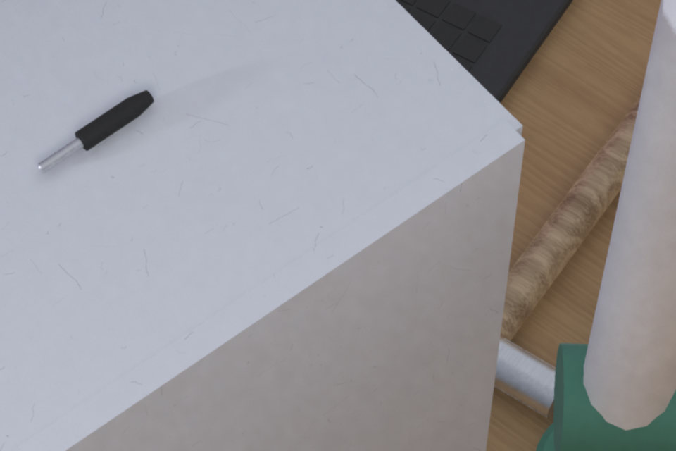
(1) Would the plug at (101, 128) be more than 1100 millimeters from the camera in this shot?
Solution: No
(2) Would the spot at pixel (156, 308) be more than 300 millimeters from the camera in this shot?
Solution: Yes
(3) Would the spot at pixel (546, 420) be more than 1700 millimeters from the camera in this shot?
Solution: No
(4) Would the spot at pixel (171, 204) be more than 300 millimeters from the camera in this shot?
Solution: Yes
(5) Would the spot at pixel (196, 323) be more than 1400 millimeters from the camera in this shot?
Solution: No
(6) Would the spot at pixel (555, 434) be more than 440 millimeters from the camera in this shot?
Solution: Yes
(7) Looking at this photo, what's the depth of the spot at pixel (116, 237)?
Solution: 669 millimeters
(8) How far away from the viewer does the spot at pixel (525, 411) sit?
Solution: 1140 millimeters
